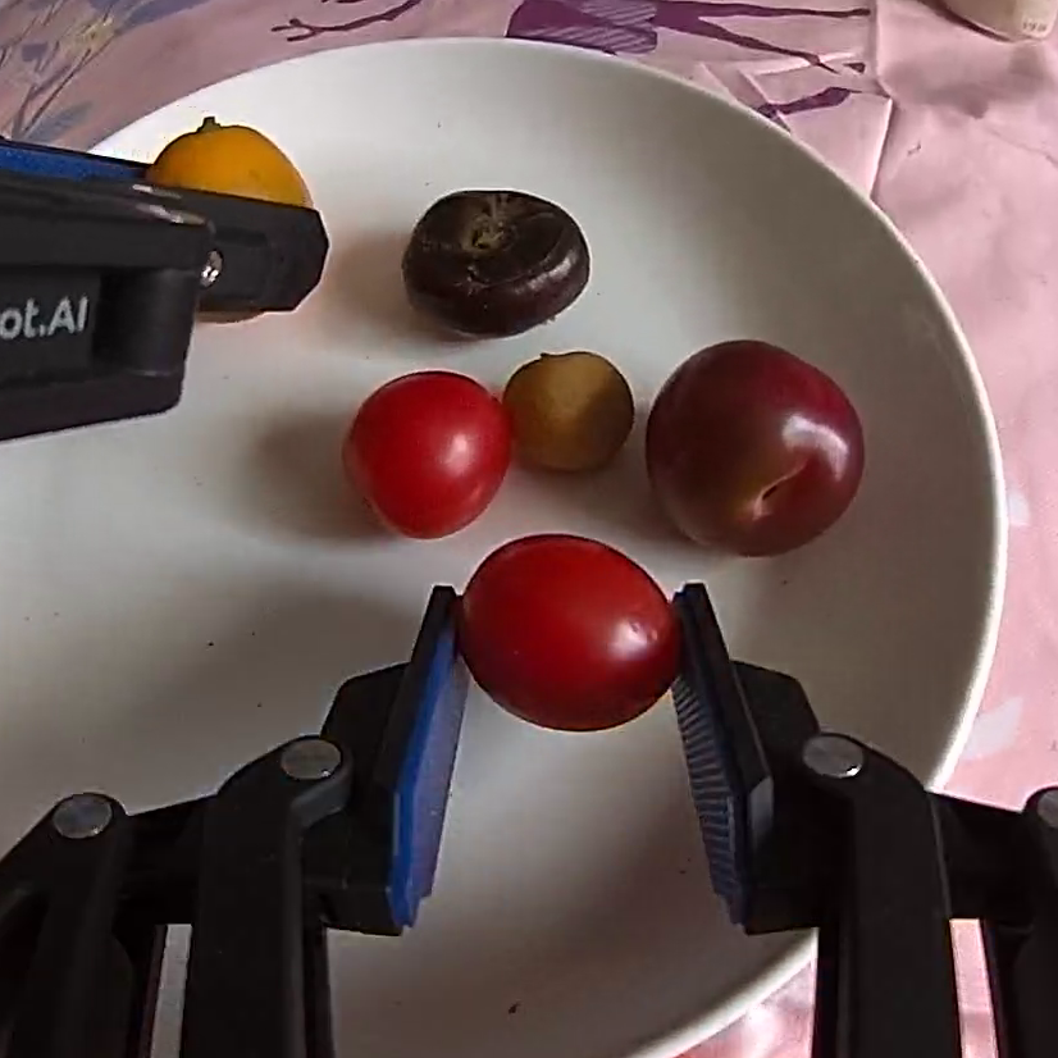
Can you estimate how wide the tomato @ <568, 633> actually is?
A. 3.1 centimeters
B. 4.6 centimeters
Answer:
A
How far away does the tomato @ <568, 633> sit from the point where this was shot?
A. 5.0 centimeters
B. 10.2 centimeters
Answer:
B
